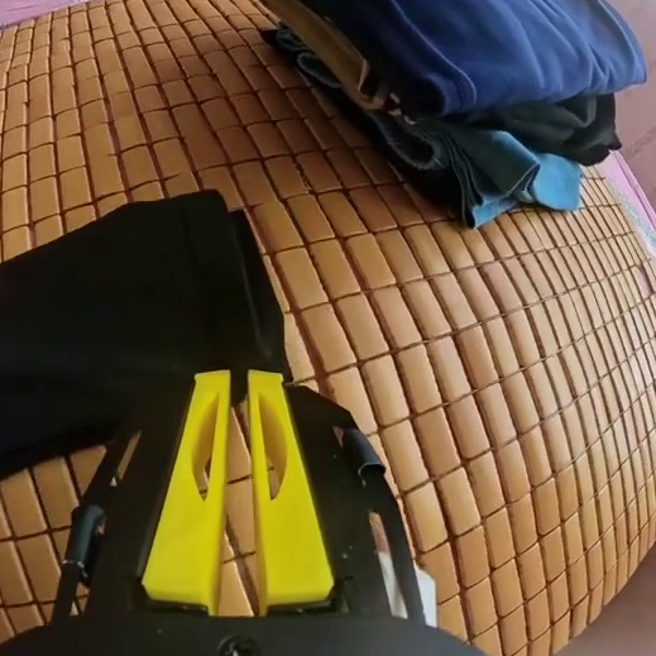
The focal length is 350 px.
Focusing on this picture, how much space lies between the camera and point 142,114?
0.20 m

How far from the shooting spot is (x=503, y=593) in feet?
0.55

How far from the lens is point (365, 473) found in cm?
7.9

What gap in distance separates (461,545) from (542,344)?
140mm

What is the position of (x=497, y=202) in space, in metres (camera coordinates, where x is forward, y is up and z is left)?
(0.240, 0.090, -0.125)

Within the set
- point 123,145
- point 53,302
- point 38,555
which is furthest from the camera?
point 123,145

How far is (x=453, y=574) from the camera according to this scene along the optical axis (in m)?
0.16

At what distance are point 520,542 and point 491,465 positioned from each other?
57mm

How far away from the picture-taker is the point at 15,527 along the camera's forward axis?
0.347ft

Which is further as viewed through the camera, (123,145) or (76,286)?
(123,145)

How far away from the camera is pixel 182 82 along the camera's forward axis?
0.22 metres

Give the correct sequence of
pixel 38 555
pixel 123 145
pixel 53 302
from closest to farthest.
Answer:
pixel 38 555
pixel 53 302
pixel 123 145

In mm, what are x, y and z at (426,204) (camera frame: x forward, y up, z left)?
(235, 84, -69)

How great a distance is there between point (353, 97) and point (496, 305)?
0.530 feet

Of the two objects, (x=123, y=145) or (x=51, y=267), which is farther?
(x=123, y=145)

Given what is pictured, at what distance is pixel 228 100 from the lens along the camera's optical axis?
22.8 centimetres

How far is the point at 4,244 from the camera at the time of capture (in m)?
0.15

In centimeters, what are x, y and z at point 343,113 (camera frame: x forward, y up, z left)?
(24.9, 16.3, -1.9)

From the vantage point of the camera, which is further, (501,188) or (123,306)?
(501,188)

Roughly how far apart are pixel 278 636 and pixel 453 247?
0.757 ft

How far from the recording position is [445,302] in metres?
0.21

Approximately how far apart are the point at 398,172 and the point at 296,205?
0.09 metres

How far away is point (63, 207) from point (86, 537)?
19.8cm
